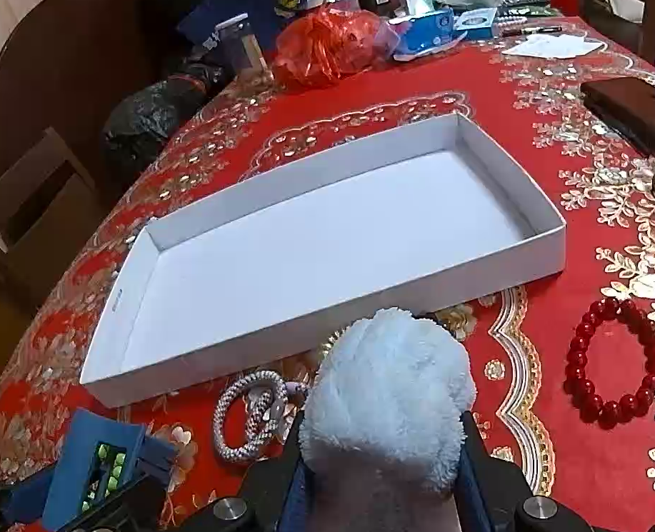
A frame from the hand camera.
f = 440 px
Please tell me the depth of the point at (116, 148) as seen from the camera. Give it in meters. 0.933
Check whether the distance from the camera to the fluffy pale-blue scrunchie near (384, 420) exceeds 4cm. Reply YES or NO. YES
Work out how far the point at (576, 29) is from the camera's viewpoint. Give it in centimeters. 65.8
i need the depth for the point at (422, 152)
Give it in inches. 15.9
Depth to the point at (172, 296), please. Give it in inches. 14.6
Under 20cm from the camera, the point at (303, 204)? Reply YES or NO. NO
